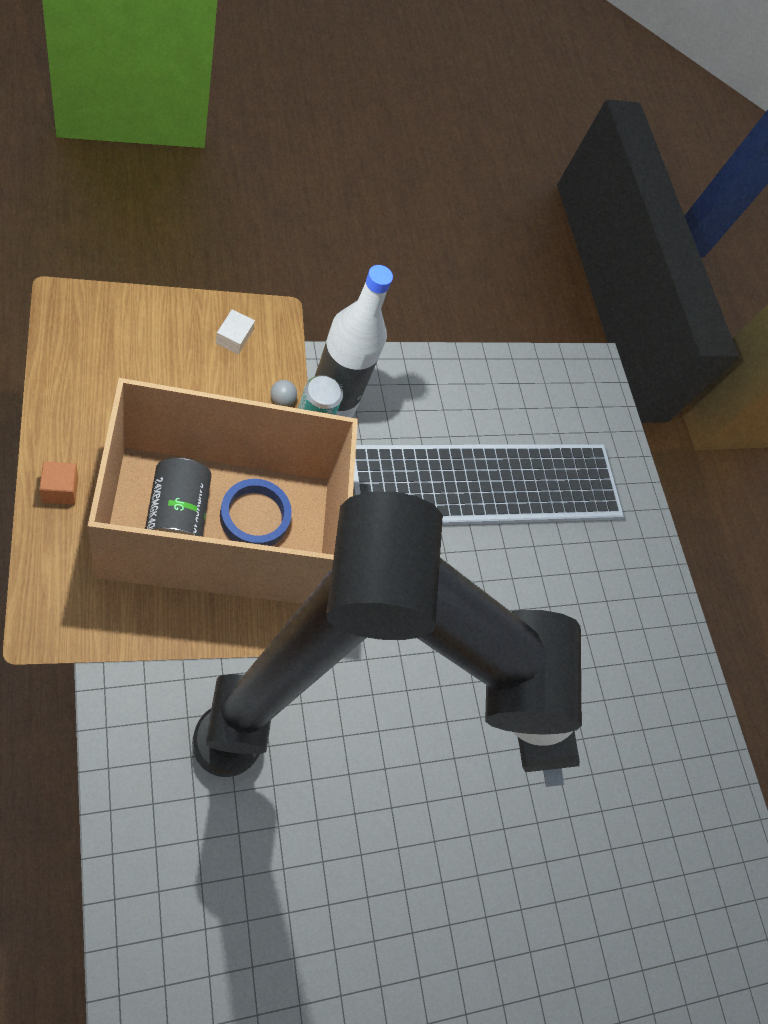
The z-distance from the camera to the keyboard near [495, 480] is 1.31 m.
The Euclidean distance from the keyboard near [495, 480] to the block near [235, 331] measures 0.45 m.
From the viewpoint, the block near [235, 331] is farther than the cube near [58, 483] by approximately 0.18 m.
From the lens, the spot at [215, 495] is about 1.20 m away.
Measured from the camera, the farther of the spot at [332, 73] and the spot at [617, 503] is the spot at [332, 73].
Between the spot at [311, 460] and the spot at [593, 141], the more distant from the lens is the spot at [593, 141].
The distance between the camera and the spot at [123, 257] comes out to 2.21 m.
The spot at [60, 183] appears at a camera distance of 2.26 m.
